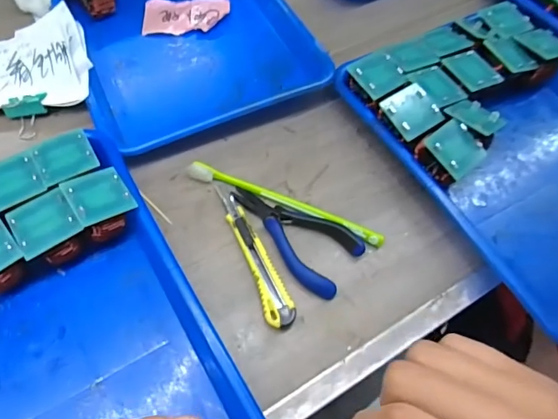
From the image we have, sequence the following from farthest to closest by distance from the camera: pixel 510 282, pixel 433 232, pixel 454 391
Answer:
pixel 433 232
pixel 510 282
pixel 454 391

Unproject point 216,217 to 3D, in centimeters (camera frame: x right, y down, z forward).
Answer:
(-5.9, 0.7, 39.8)

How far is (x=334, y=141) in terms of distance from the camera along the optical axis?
0.462 m

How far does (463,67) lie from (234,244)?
30.5 cm

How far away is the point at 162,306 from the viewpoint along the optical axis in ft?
1.148

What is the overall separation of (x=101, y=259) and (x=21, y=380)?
107 millimetres

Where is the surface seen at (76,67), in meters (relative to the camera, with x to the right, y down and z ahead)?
(-0.208, -0.145, 0.423)

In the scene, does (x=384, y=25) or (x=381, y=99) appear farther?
(x=384, y=25)

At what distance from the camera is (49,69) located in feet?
1.402

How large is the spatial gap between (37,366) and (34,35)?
0.333 meters

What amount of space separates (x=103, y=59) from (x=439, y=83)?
14.32 inches

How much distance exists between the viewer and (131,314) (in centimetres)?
34.8

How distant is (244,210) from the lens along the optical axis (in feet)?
1.308

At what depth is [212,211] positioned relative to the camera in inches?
15.78

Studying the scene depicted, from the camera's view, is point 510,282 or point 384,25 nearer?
point 510,282

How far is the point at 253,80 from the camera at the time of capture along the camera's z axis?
0.480 m

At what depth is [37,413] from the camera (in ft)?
0.996

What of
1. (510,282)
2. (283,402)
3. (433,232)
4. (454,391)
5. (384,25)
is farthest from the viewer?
(384,25)

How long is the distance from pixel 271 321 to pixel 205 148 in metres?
0.187

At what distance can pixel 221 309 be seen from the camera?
0.360m

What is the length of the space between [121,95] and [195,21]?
5.57 inches

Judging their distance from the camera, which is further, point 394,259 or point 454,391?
point 394,259

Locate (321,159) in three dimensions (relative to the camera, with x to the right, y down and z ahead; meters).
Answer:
(0.040, -0.051, 0.448)
